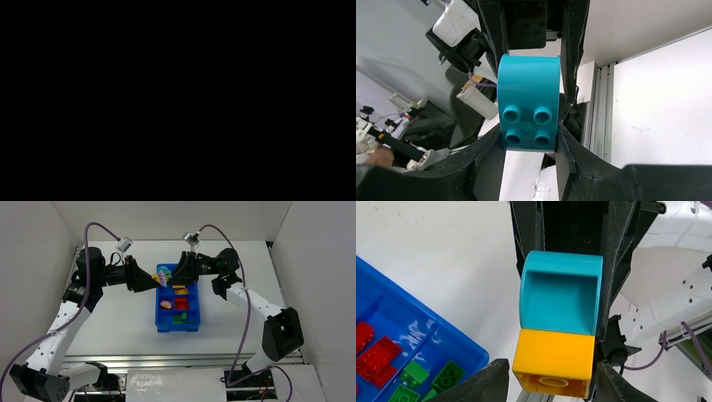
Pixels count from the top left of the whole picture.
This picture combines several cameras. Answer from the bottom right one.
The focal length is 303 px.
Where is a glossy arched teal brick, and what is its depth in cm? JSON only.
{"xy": [561, 293], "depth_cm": 12.8}
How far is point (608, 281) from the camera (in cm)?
16.1
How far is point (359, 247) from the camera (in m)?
0.48
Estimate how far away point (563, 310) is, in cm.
12.8
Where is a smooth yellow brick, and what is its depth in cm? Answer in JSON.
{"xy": [552, 366], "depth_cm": 12.1}
